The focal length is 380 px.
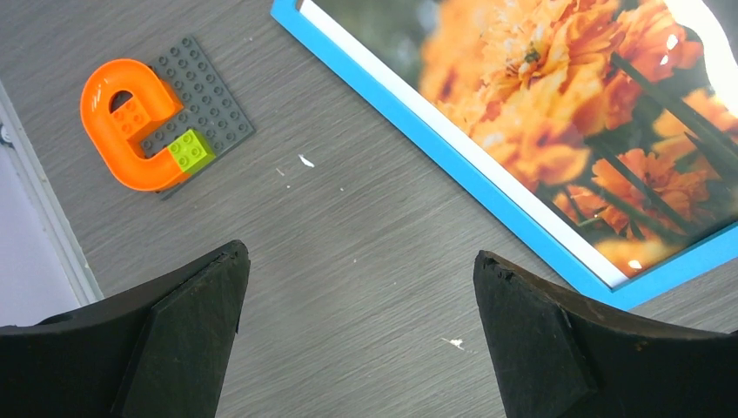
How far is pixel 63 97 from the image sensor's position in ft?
1.380

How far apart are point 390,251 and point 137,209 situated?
280 mm

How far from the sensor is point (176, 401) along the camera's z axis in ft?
0.306

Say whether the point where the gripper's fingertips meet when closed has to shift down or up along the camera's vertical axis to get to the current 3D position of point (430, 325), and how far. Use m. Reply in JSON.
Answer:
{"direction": "down", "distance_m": 0.095}

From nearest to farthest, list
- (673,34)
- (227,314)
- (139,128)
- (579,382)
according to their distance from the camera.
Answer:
1. (579,382)
2. (227,314)
3. (673,34)
4. (139,128)

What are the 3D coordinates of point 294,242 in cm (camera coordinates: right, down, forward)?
(-7.7, 3.4, 38.7)

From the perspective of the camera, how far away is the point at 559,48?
31.9cm

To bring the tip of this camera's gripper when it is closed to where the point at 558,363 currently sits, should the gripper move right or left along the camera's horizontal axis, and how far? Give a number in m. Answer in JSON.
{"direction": "right", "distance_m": 0.046}

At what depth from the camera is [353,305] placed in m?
0.380

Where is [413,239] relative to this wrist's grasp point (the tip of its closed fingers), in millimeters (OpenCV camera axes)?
(48, 11, 224)

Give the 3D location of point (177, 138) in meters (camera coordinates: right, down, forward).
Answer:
(-0.201, -0.075, 0.392)

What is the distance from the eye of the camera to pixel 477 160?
1.166ft

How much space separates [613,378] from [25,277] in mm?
567

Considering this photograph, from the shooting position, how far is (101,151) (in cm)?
38.3

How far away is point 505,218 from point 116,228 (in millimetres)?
411

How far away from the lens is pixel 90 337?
6.4 centimetres

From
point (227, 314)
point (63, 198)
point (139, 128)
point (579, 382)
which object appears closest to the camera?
point (579, 382)

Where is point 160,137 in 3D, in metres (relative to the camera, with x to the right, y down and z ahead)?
(-0.219, -0.076, 0.392)

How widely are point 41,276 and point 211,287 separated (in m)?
0.477

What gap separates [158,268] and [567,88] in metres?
0.442

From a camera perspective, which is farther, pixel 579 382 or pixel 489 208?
pixel 489 208

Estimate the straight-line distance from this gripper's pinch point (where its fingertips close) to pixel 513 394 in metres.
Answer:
0.070

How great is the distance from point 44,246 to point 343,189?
0.393m

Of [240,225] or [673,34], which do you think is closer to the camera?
[673,34]

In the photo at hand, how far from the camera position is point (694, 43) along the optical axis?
284mm

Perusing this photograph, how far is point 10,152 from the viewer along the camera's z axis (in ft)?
1.575
